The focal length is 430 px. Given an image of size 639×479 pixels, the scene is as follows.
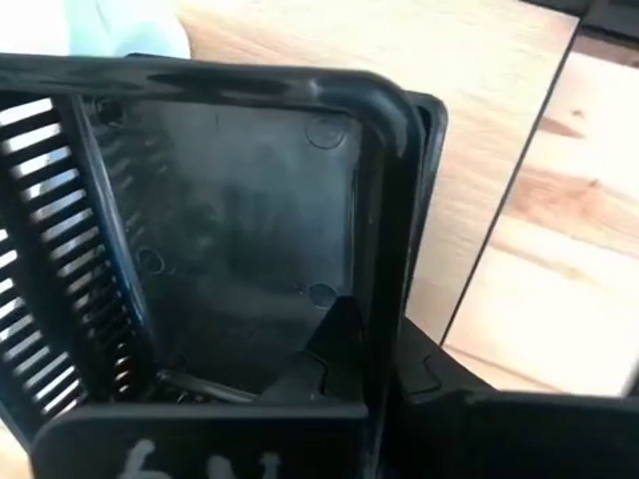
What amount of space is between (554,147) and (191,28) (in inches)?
8.19

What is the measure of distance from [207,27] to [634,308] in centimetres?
27.6

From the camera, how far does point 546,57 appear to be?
21.8 cm

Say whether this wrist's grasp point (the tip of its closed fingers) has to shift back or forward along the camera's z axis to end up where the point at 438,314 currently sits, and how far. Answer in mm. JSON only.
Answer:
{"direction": "forward", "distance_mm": 137}

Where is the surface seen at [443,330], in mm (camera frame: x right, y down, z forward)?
(70, 52, 247)

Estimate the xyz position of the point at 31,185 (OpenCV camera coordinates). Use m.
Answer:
(-0.102, -0.019, 0.149)

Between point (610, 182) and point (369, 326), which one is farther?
point (610, 182)

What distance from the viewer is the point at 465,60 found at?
225 mm

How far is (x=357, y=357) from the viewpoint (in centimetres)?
7.3

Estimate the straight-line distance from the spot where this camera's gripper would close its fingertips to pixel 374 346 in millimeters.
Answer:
35

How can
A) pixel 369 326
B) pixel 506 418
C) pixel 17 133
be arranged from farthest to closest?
pixel 17 133 → pixel 369 326 → pixel 506 418

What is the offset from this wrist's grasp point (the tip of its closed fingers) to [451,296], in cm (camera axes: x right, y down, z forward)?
(6.6, 1.3, 13.5)

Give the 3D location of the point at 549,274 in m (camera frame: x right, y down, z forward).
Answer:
(0.123, 0.019, 0.234)

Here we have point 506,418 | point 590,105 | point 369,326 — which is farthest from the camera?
point 590,105

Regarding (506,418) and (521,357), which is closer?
(506,418)

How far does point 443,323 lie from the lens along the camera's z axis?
24.6 cm

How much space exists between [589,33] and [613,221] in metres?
0.095

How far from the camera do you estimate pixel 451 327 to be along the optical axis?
246 mm

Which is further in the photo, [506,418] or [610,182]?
[610,182]

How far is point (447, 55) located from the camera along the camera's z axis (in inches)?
8.86

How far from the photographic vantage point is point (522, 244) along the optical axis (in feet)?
0.771

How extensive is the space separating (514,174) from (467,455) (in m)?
0.213

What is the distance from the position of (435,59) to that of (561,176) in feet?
0.294

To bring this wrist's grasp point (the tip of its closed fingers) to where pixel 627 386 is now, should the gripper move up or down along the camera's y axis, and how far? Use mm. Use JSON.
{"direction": "down", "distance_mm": 60}

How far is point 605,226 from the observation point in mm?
227

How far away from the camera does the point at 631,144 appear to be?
221 millimetres

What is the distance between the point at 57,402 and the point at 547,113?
0.263 m
